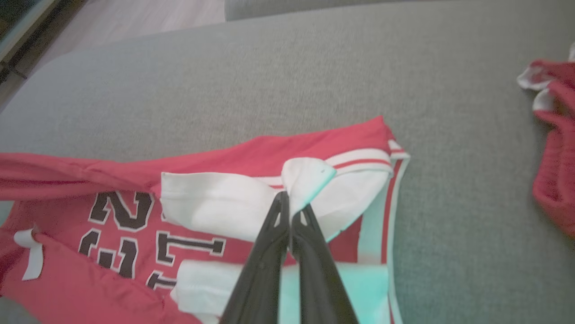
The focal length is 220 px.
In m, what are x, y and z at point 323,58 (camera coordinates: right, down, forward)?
(0.036, -0.122, 0.222)

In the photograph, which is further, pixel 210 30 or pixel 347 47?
pixel 210 30

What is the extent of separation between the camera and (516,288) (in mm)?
121

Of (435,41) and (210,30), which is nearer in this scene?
(435,41)

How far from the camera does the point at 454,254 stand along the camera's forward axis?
135 mm

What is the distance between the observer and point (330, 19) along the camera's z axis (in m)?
0.25

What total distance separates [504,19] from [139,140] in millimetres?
391

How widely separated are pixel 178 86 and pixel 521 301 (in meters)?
0.35

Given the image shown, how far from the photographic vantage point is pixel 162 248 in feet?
0.59

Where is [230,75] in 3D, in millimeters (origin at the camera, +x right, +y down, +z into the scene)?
(-64, -117, 246)

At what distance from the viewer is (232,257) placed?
0.540ft

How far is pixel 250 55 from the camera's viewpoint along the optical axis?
254mm

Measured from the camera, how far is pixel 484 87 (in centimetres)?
17.0

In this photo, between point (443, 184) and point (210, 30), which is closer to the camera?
point (443, 184)

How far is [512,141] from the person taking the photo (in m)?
0.15

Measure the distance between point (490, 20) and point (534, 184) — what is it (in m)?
0.17

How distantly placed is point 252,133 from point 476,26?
23.6 centimetres

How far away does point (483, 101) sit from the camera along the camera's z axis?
166mm

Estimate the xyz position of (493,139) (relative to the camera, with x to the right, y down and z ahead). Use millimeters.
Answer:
(148, -29, 153)

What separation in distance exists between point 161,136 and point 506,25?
0.35 meters

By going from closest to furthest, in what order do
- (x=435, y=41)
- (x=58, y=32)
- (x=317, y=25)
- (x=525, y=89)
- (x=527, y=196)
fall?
(x=527, y=196) → (x=525, y=89) → (x=435, y=41) → (x=317, y=25) → (x=58, y=32)

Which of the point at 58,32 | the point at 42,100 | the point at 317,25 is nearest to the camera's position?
the point at 317,25

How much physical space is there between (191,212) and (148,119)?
0.17 meters
